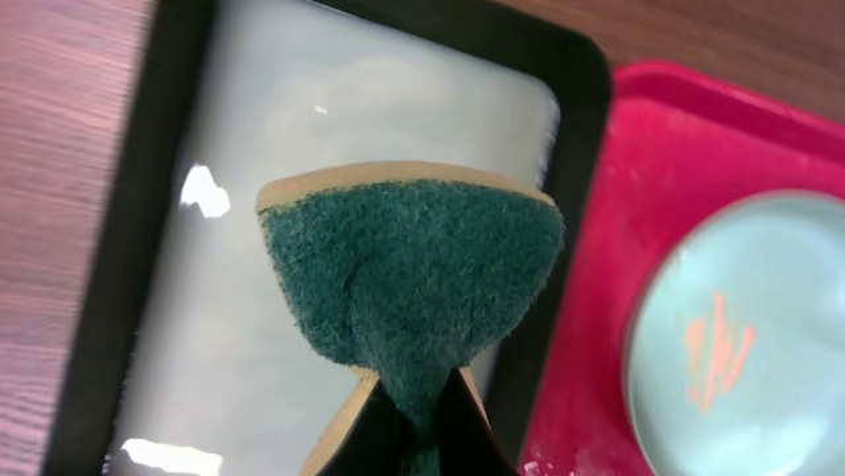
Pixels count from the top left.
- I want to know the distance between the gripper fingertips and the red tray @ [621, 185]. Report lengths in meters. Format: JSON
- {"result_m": 0.187}
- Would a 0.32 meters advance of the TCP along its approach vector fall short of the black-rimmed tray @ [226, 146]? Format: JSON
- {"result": false}
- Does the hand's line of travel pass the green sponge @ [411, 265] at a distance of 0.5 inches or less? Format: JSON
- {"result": false}
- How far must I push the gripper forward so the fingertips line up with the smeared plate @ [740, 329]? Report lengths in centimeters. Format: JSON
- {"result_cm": 13.0}
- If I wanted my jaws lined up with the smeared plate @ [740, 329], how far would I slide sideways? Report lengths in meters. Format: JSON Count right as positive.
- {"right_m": 0.186}
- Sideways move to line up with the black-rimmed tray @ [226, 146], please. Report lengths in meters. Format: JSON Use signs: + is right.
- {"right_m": -0.092}
